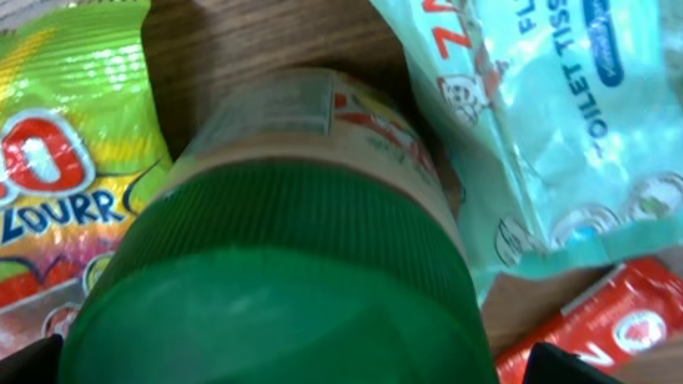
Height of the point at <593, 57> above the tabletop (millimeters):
34
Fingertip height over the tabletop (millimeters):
63
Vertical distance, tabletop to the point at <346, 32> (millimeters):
0
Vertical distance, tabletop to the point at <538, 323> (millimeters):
0
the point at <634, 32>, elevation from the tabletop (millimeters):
32
